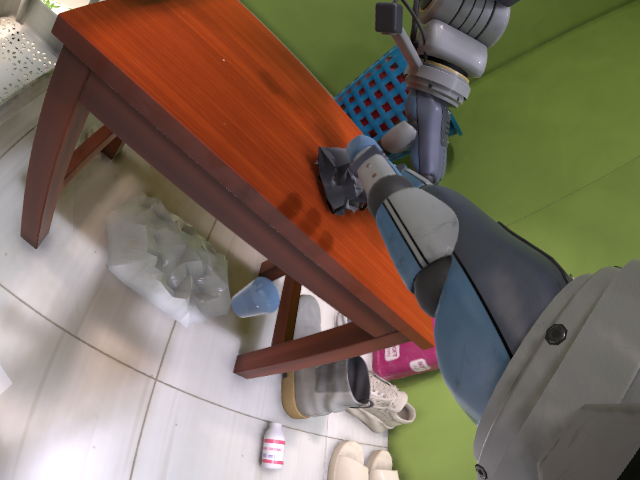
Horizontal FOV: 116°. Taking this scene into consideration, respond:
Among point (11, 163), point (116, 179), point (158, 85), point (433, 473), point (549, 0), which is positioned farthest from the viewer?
point (549, 0)

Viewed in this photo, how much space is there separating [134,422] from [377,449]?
0.634m

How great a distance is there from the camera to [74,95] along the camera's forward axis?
16.4 centimetres

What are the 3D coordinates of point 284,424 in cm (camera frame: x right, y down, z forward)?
(-6.9, 35.8, 53.6)

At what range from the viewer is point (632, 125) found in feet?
2.185

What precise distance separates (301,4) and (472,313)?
1739 mm

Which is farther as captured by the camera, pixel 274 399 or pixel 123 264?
pixel 274 399

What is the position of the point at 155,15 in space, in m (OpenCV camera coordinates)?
(-0.132, -0.180, 0.183)

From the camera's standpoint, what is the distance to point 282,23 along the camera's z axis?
54.18 inches

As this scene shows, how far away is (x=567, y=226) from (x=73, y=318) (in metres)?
1.158

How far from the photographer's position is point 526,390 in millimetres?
39

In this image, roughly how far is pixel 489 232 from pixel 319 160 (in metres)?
0.209

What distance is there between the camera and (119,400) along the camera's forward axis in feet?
1.097

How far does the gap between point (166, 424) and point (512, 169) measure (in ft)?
4.110

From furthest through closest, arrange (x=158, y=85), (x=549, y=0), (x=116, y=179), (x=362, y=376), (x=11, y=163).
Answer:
(x=549, y=0), (x=362, y=376), (x=116, y=179), (x=11, y=163), (x=158, y=85)

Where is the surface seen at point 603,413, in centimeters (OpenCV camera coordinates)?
(2.5, 1.5, 1.6)

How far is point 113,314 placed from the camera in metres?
0.385

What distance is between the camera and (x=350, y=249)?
0.881ft

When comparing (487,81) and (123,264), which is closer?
(123,264)

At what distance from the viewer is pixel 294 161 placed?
25.6cm

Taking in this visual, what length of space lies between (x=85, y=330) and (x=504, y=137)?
57.11 inches

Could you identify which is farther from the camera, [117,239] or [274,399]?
[274,399]

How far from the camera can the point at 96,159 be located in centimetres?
44.7
